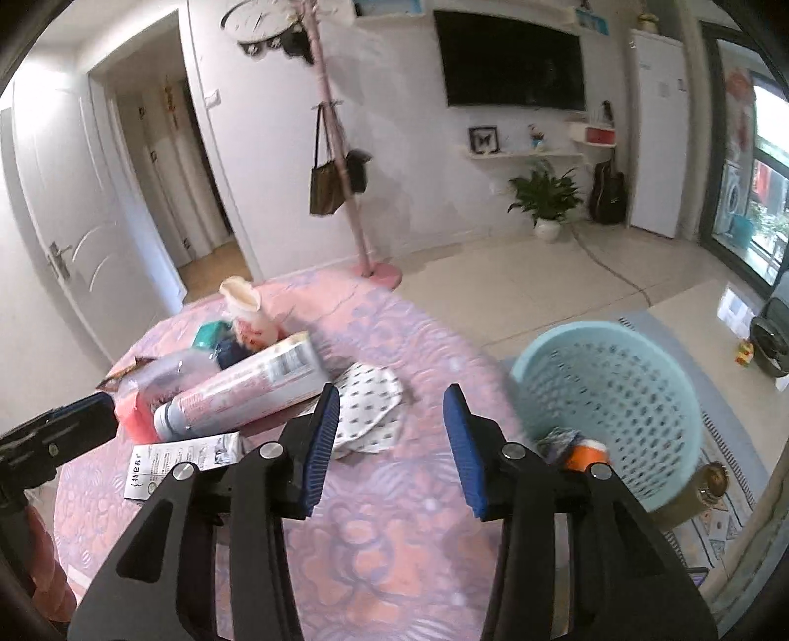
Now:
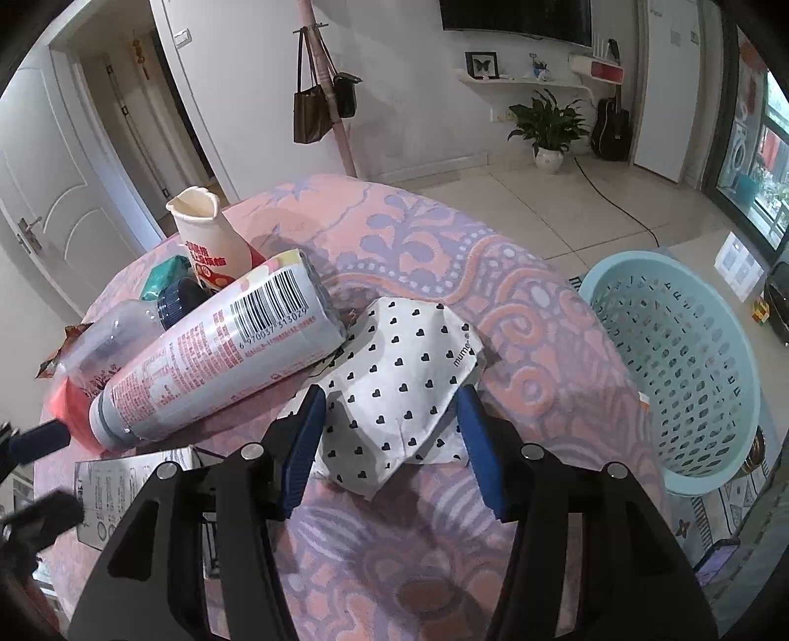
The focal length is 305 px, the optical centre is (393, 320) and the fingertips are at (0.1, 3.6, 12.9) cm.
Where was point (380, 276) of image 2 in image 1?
[357, 349]
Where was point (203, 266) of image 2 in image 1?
[246, 334]
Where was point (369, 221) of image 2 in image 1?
[353, 311]
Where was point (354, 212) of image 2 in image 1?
[345, 304]
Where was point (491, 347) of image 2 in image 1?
[415, 393]
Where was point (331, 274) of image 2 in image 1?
[326, 346]
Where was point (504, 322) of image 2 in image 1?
[428, 379]
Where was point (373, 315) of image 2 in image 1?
[348, 371]
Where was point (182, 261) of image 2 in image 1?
[224, 326]
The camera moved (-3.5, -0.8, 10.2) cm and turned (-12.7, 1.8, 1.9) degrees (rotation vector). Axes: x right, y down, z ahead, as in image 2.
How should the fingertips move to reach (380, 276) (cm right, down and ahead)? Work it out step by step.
Same point in image 1: (357, 349)
Lens distortion: small
Without the rotation = (357, 349) rotated by (12.7, -1.8, -1.9) degrees = (347, 282)
Shift in x = 347 - 380 = -33 px
Pixels from centre = 347 - 393 = -46 px
Depth = (focal length · move right - pixels from centre · move ahead) / shift = (305 · (-3.5) - (-46) · 10.2) / (-33) = (-1067.5 - (-469.2)) / (-33) = -598.3 / (-33) = 18.1 cm
Right of the camera = (x - centre x) · depth / focal length = (380 - 393) · 18.1 / 305 = -0.8 cm
Down from the camera = (y - centre y) · depth / focal length = (276 - 320) · 18.1 / 305 = -2.6 cm
From the fingertips = (right, down, depth) - fingertips = (-0.8, -2.6, 18.1) - (0.1, 3.6, 12.9) = (-0.9, -6.2, 5.2) cm
Would the fingertips close on that exact spot? no
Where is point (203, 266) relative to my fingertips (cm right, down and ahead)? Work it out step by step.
Same point in image 1: (246, 334)
Lens distortion: too large to triangulate
Depth by eye ≈ 14.2 cm
Right of the camera ≈ -10.5 cm
Down from the camera ≈ -3.0 cm
From the fingertips = (right, down, depth) - fingertips = (-10.5, -3.0, 14.2) - (0.1, 3.6, 12.9) = (-10.6, -6.6, 1.3) cm
Would the fingertips close on that exact spot? no
